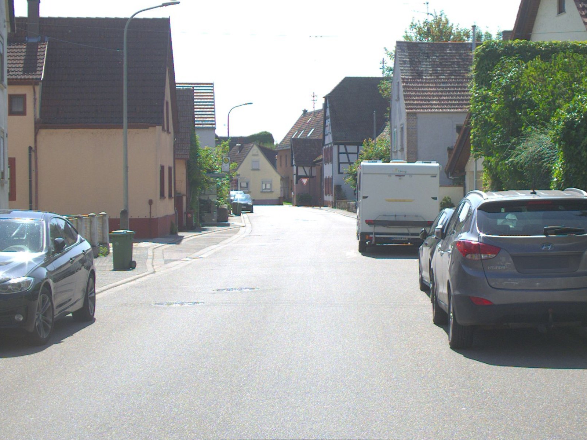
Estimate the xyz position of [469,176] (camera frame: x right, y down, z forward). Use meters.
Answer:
(8.21, -2.00, 58.50)

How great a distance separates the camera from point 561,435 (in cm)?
847

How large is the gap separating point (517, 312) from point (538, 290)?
11.6 inches

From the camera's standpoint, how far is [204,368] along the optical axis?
466 inches

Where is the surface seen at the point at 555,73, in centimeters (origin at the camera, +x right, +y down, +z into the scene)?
(569, -315, 2725)

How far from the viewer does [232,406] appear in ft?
31.4

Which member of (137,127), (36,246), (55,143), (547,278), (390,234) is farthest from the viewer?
(55,143)

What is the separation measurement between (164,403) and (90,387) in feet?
3.95

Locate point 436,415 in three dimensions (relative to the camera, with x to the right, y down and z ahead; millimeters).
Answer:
(1044, 1415, 9151)

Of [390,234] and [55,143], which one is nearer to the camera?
[390,234]

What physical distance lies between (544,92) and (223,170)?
4748 cm

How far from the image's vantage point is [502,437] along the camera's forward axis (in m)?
8.39

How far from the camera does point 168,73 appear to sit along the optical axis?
167 feet

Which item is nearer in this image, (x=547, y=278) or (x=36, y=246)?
(x=547, y=278)

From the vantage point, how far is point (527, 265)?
12.3 meters

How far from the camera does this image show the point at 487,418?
9051mm

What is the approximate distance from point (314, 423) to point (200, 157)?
5228 cm

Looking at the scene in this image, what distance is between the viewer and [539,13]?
41.3 metres

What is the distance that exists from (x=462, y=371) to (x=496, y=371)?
0.32 meters

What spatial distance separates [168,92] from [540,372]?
40.0 m

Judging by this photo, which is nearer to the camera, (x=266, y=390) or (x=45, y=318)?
(x=266, y=390)

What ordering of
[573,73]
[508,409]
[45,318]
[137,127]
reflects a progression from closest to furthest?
[508,409]
[45,318]
[573,73]
[137,127]

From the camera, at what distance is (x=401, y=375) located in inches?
444
